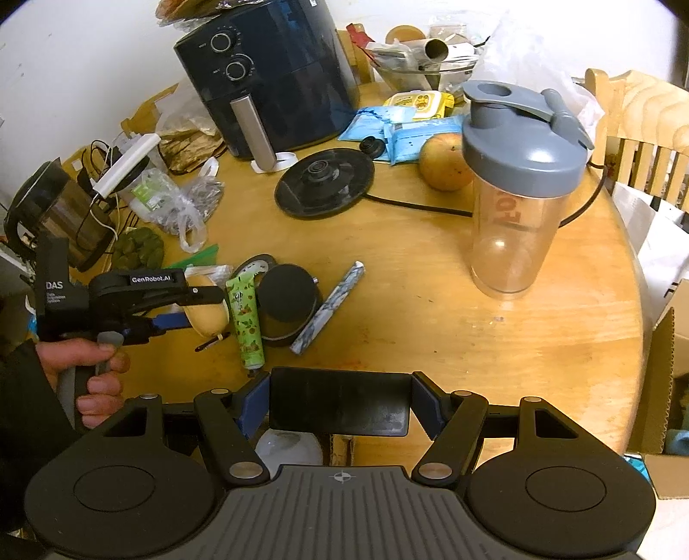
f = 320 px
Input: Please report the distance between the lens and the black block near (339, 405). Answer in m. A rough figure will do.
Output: The black block near (339, 405) sits about 0.13 m away.
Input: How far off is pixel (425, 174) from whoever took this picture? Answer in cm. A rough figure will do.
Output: Looks like 37 cm.
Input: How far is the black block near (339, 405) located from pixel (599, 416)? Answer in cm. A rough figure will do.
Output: Roughly 26 cm.
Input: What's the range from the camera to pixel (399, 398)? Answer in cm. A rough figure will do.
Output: Depth: 13 cm.
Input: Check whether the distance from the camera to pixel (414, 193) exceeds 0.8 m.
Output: no
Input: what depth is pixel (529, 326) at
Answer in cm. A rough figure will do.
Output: About 28 cm from the camera.
